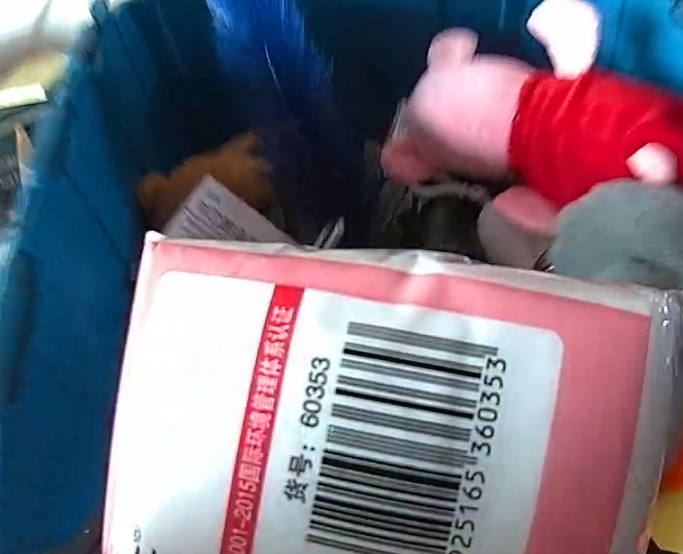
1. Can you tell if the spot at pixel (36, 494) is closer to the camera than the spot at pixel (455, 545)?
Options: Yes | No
No
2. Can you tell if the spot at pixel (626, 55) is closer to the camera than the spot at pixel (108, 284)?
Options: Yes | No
No
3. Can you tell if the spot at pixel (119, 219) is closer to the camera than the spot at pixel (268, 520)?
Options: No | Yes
No
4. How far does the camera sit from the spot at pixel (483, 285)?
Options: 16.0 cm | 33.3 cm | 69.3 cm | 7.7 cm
7.7 cm
